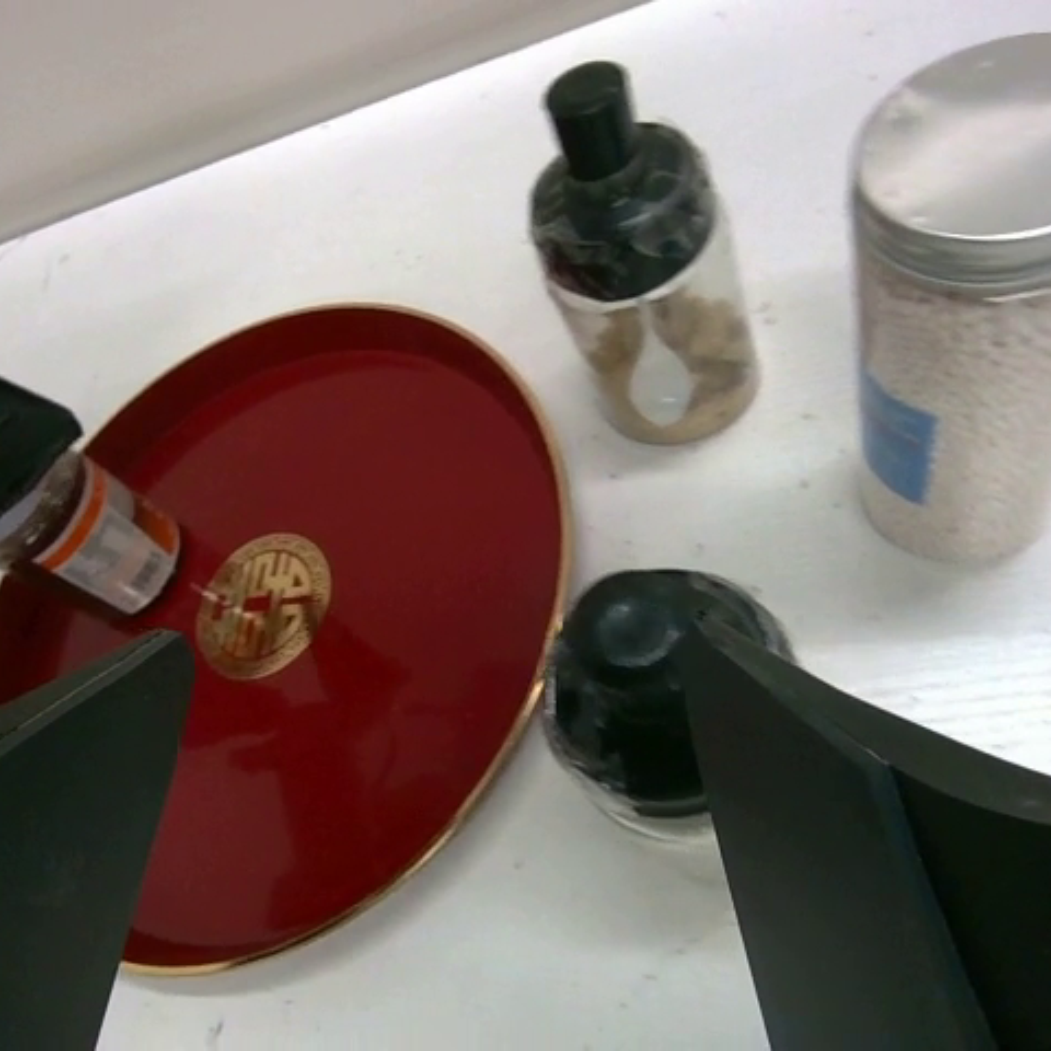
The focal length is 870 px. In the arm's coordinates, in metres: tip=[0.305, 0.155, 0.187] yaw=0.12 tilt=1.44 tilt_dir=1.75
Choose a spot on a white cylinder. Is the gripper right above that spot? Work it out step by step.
White cylinder: pixel (995, 307)
Going straight down, the gripper lands at: (544, 741)
Offset right in the picture ~ 0.111 m
Offset up in the picture ~ 0.070 m
Picture right, in the arm's axes = (cos(yaw), sin(yaw)) = (cos(0.12), sin(0.12)) = (0.993, 0.120)
Picture up, in the arm's axes = (-sin(yaw), cos(yaw)) = (-0.120, 0.993)
Move = offset right * picture right + offset up * picture up = 0.111 * (0.993, 0.120) + 0.070 * (-0.120, 0.993) = (0.102, 0.083) m
Target = tip + move = (0.305, 0.155) + (0.102, 0.083) = (0.407, 0.238) m
Length of the move = sqrt(0.102**2 + 0.083**2) = 0.132 m
Lined up (within 0.02 m)? 0.132 >= 0.02, so no
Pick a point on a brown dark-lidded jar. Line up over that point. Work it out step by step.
Brown dark-lidded jar: pixel (647, 697)
Going straight down, the gripper lands at: (544, 741)
Offset right in the picture ~ 0.028 m
Offset up in the picture ~ -0.001 m
Picture right, in the arm's axes = (cos(yaw), sin(yaw)) = (cos(0.12), sin(0.12)) = (0.993, 0.120)
Picture up, in the arm's axes = (-sin(yaw), cos(yaw)) = (-0.120, 0.993)
Move = offset right * picture right + offset up * picture up = 0.028 * (0.993, 0.120) + (-0.001) * (-0.120, 0.993) = (0.028, 0.002) m
Target = tip + move = (0.305, 0.155) + (0.028, 0.002) = (0.333, 0.157) m
Length of the move = sqrt(0.028**2 + 0.002**2) = 0.028 m
Lined up before the move (within 0.02 m)? 0.028 >= 0.02, so no
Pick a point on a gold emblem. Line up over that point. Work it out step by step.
Gold emblem: pixel (263, 605)
Going straight down, the gripper lands at: (544, 741)
Offset right in the picture ~ -0.160 m
Offset up in the picture ~ 0.115 m
Picture right, in the arm's axes = (cos(yaw), sin(yaw)) = (cos(0.12), sin(0.12)) = (0.993, 0.120)
Picture up, in the arm's axes = (-sin(yaw), cos(yaw)) = (-0.120, 0.993)
Move = offset right * picture right + offset up * picture up = -0.160 * (0.993, 0.120) + 0.115 * (-0.120, 0.993) = (-0.173, 0.095) m
Target = tip + move = (0.305, 0.155) + (-0.173, 0.095) = (0.132, 0.250) m
Length of the move = sqrt((-0.173)**2 + 0.095**2) = 0.197 m
Lined up before the move (within 0.02 m)? 0.197 >= 0.02, so no
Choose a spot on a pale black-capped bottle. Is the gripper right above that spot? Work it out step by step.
Pale black-capped bottle: pixel (640, 252)
Going straight down, the gripper lands at: (544, 741)
Offset right in the picture ~ 0.039 m
Offset up in the picture ~ 0.147 m
Picture right, in the arm's axes = (cos(yaw), sin(yaw)) = (cos(0.12), sin(0.12)) = (0.993, 0.120)
Picture up, in the arm's axes = (-sin(yaw), cos(yaw)) = (-0.120, 0.993)
Move = offset right * picture right + offset up * picture up = 0.039 * (0.993, 0.120) + 0.147 * (-0.120, 0.993) = (0.021, 0.151) m
Target = tip + move = (0.305, 0.155) + (0.021, 0.151) = (0.326, 0.306) m
Length of the move = sqrt(0.021**2 + 0.151**2) = 0.152 m
Lined up (within 0.02 m)? 0.152 >= 0.02, so no
